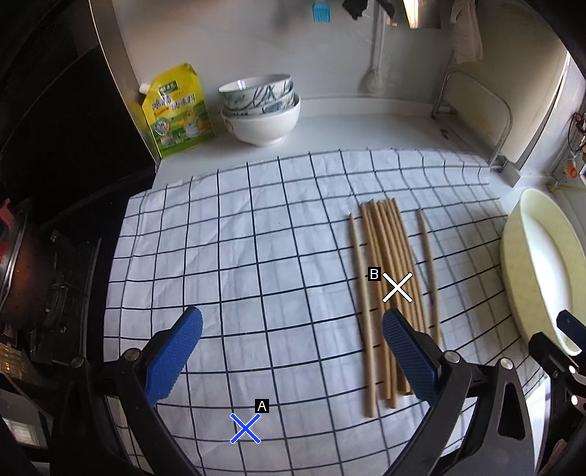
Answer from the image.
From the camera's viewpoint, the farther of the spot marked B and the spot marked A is the spot marked B.
